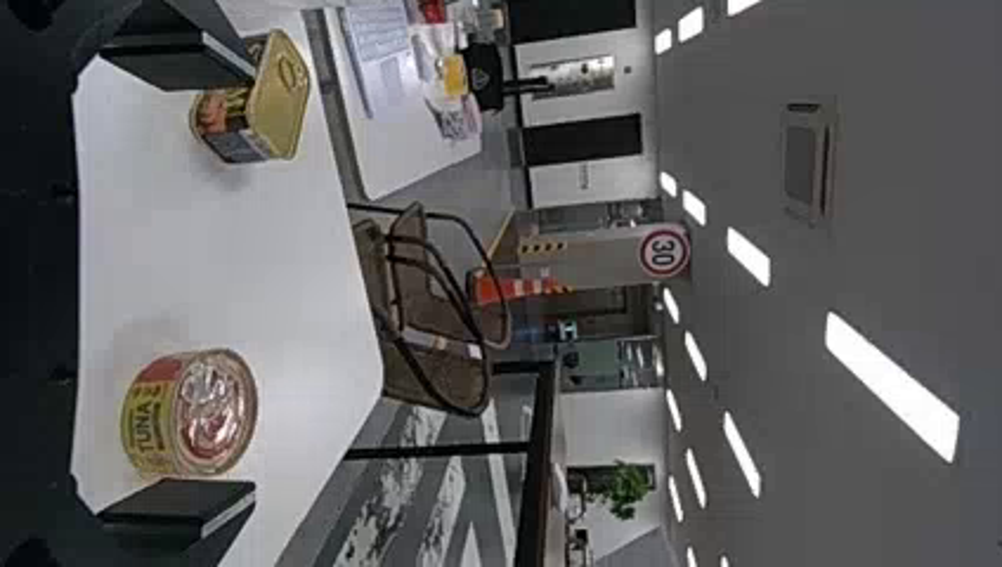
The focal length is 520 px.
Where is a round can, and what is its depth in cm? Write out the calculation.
Pixel: (190, 407)
Edges: (124, 412), (256, 412)
Size in pixels = 256 - 124 = 132 px
Actual size ≈ 7.7 cm
Depth = focal length * actual size / size in pixels = 520 * 7.7 / 132 = 30.3 cm
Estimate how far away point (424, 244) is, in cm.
167.5
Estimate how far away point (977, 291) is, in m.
2.173
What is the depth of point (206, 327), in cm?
35.2
